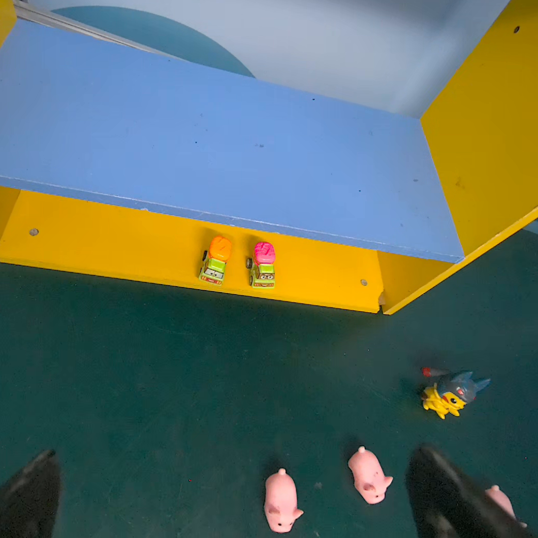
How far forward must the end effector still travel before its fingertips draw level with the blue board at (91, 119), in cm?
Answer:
approx. 28.4 cm
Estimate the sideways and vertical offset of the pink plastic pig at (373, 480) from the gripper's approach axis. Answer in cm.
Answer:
right 14.0 cm; down 25.6 cm
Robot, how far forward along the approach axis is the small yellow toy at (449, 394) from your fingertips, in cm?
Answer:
approx. 22.0 cm
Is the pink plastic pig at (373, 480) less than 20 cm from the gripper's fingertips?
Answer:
no
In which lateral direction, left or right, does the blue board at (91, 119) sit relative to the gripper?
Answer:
left
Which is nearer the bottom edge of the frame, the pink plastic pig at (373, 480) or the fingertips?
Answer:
the pink plastic pig at (373, 480)
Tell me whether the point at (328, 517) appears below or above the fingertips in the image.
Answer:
below
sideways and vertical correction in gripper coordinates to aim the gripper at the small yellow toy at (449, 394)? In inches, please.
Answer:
right 9.5 in; down 8.5 in
